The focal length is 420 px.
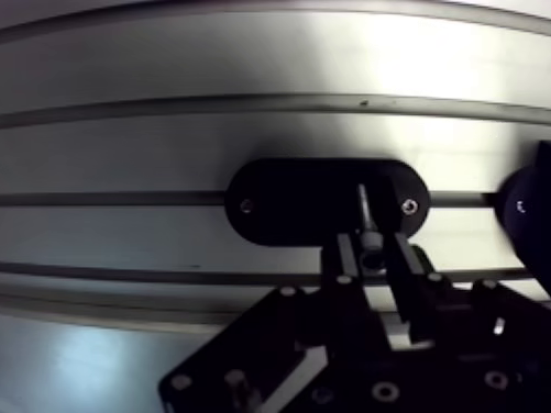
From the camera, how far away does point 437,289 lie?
0.127 meters

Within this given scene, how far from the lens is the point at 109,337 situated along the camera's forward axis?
247mm

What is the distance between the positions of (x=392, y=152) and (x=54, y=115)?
0.185m

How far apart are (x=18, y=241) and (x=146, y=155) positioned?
115mm

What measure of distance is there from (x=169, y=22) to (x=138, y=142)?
0.209 feet

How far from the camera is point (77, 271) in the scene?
0.248 m

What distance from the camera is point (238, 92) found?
7.82 inches

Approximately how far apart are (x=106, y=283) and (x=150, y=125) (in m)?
0.106

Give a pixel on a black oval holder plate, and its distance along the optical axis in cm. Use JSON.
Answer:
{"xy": [295, 203], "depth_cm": 20.6}

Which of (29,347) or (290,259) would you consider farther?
(29,347)

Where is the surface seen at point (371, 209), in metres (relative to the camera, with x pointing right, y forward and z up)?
(0.047, 0.203, -0.001)

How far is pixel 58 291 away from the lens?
0.252 metres

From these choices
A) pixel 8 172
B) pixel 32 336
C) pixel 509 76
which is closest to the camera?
pixel 509 76

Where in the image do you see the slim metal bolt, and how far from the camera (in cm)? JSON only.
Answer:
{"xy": [364, 211], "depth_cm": 18.9}

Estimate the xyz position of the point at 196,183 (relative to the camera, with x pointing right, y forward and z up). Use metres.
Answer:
(-0.041, 0.217, 0.012)

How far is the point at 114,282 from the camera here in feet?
0.804

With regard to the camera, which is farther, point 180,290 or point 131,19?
point 180,290

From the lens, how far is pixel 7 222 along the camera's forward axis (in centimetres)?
23.3

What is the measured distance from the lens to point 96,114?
0.688ft
